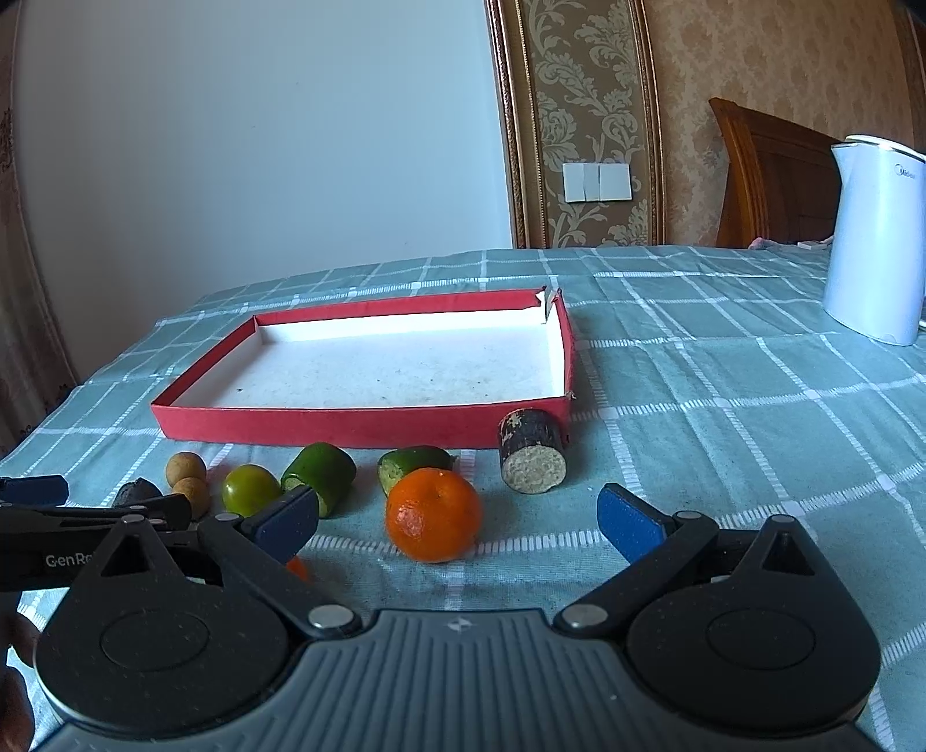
1. Suppose a half-photo thumbnail must exclude the part of the checked teal cloth seen at <721, 395>. Which half, right or left, should it show? Return JSON.
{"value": "left"}
2. Trimming one side off the image so that the checked teal cloth seen at <721, 395> stays in, which side goes, the left or right? Return JSON.
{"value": "left"}
3. Suppose a robot must pull the wooden headboard seen at <782, 179>, not push it, so it lines up with the image centre. Which side of the wooden headboard seen at <782, 179> should the gripper hold, left or right? Return JSON.
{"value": "left"}
4. If this photo were flipped left-to-right, on which side would the wooden headboard seen at <782, 179> appear, right or left? Return JSON.
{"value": "left"}
